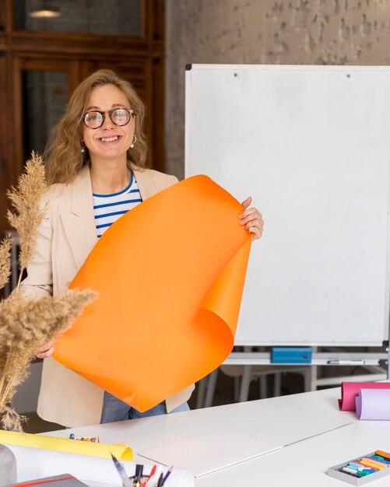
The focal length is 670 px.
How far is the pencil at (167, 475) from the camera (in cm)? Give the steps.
Edges: (172, 466), (161, 486)
True size parallel to the image plane: about 4.1 cm
Size in the image = sqrt((172 - 161)^2 + (486 - 466)^2) = 23 px
Distance from the camera = focal length * true size / size in the image = 670 * 4.1 / 23 = 119.4 cm
